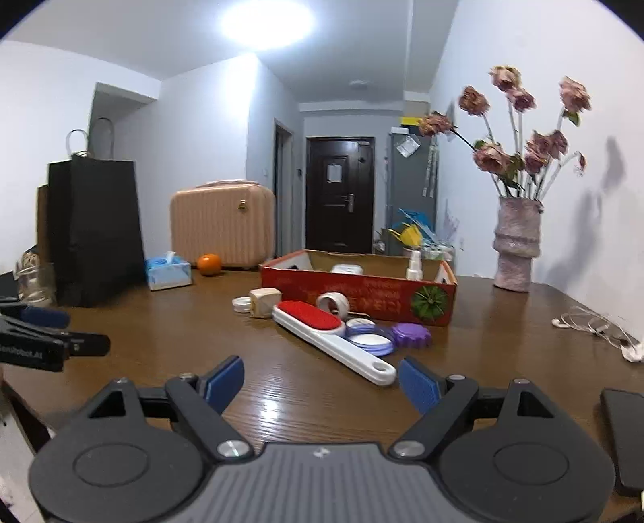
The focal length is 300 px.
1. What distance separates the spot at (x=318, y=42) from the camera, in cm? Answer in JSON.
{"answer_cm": 227.0}
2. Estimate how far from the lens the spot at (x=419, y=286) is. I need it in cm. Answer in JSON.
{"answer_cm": 42.3}
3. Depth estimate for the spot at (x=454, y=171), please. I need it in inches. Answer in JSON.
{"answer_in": 83.0}
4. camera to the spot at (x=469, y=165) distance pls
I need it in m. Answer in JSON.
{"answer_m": 1.693}
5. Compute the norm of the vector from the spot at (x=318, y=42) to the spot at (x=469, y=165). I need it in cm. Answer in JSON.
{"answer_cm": 206.6}
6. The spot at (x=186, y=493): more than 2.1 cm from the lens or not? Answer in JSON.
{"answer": true}
